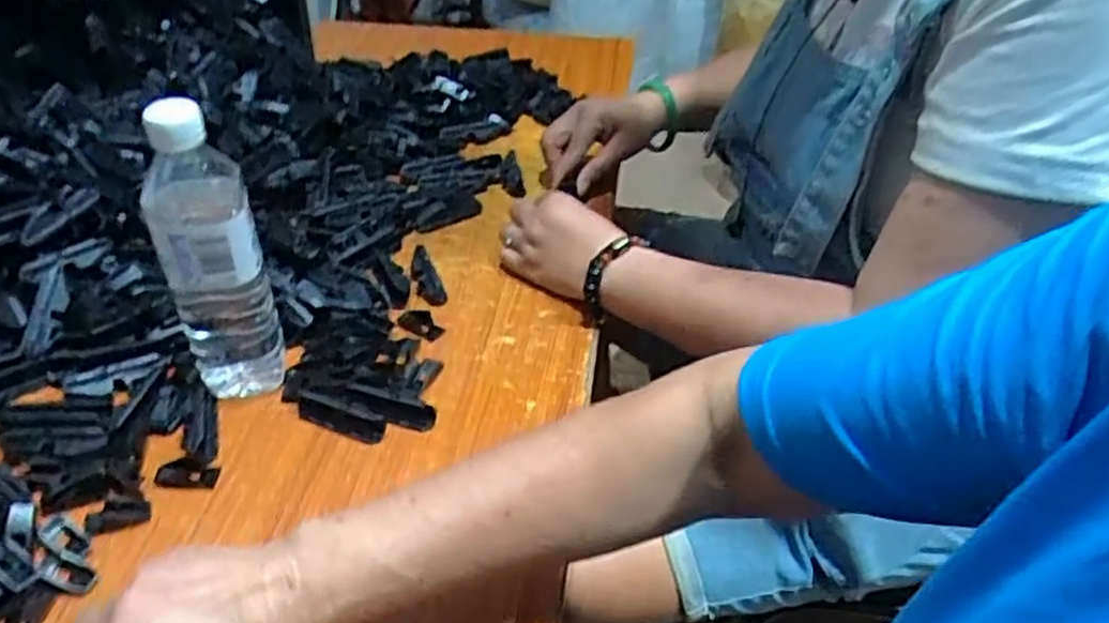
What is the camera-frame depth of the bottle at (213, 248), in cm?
51.2
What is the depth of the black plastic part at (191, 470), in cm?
50.5
